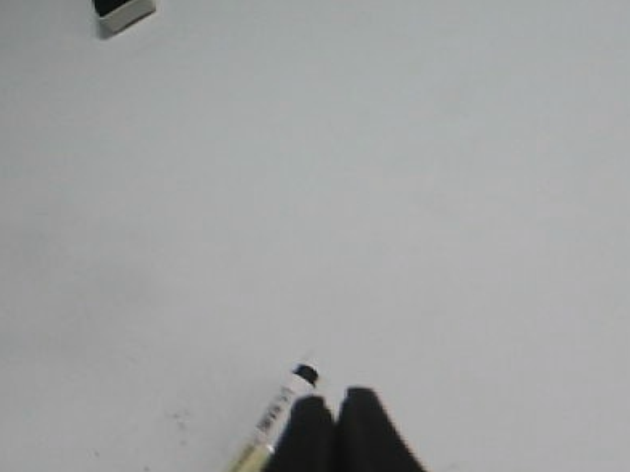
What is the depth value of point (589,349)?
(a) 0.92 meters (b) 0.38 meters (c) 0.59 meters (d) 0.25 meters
b

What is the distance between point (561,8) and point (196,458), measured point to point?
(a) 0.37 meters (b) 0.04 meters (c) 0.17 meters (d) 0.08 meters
a

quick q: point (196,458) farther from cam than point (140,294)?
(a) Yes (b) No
b

